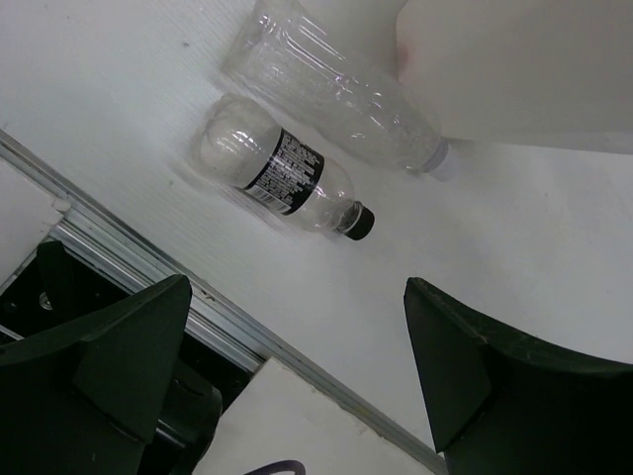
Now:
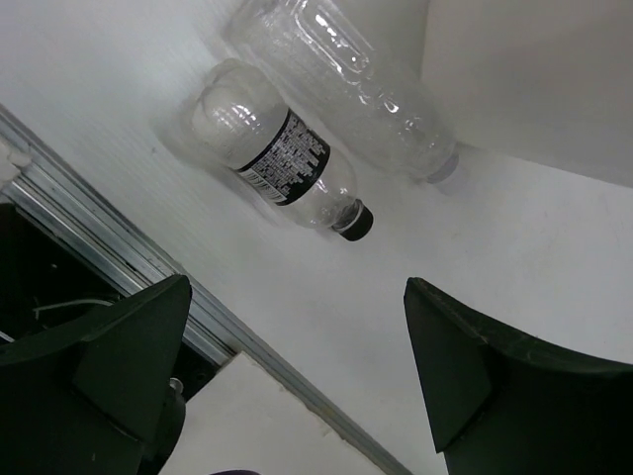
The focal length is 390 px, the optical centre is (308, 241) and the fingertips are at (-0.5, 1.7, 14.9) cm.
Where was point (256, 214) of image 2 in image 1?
[266, 226]
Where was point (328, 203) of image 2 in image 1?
[329, 206]
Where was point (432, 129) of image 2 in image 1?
[418, 121]
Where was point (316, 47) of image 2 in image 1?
[302, 65]
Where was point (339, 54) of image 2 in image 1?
[323, 68]
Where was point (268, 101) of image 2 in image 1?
[263, 124]
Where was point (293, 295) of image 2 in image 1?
[310, 298]
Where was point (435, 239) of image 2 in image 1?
[437, 230]
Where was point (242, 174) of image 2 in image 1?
[248, 191]
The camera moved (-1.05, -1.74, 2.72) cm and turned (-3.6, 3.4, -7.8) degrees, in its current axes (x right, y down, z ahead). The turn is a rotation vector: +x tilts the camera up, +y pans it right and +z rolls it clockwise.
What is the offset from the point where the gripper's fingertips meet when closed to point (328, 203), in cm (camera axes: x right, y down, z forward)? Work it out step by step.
In image 1: (329, 206)
Lens distortion: small
With the camera's turn undone = (329, 206) rotated by (3.6, -3.4, 7.8) degrees = (312, 183)
Parallax in y = 183 − 203 = -20 px
Pixels from centre = 183 − 241 = -58 px
Depth = (focal length × move down − pixels from centre × move ahead) ÷ parallax = (390 × (-1.74) − (-58) × 2.72) ÷ (-20) = (-678.6 − (-157.76)) ÷ (-20) = -520.84 ÷ (-20) = 26.0 cm
Right of the camera = (x − centre x) × depth ÷ focal length = (328 − 308) × 26.0 ÷ 390 = 1.3 cm
Down from the camera = (y − centre y) × depth ÷ focal length = (203 − 241) × 26.0 ÷ 390 = -2.5 cm
Offset = (right, down, depth) − fingertips = (1.3, -2.5, 26.0) − (-0.5, 1.7, 14.9) = (1.8, -4.2, 11.1) cm
Between the fingers? no
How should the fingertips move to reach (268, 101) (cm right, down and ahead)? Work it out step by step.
In image 1: (263, 124)
Lens distortion: small
With the camera's turn undone = (263, 124) rotated by (3.6, -3.4, 7.8) degrees = (257, 89)
Parallax in y = 89 − 101 = -12 px
Pixels from centre = 89 − 241 = -152 px
Depth = (focal length × move down − pixels from centre × move ahead) ÷ parallax = (390 × (-1.74) − (-152) × 2.72) ÷ (-12) = (-678.6 − (-413.44)) ÷ (-12) = -265.16 ÷ (-12) = 22.1 cm
Right of the camera = (x − centre x) × depth ÷ focal length = (268 − 308) × 22.1 ÷ 390 = -2.3 cm
Down from the camera = (y − centre y) × depth ÷ focal length = (101 − 241) × 22.1 ÷ 390 = -7.9 cm
Offset = (right, down, depth) − fingertips = (-2.3, -7.9, 22.1) − (-0.5, 1.7, 14.9) = (-1.8, -9.6, 7.2) cm
Between the fingers? no
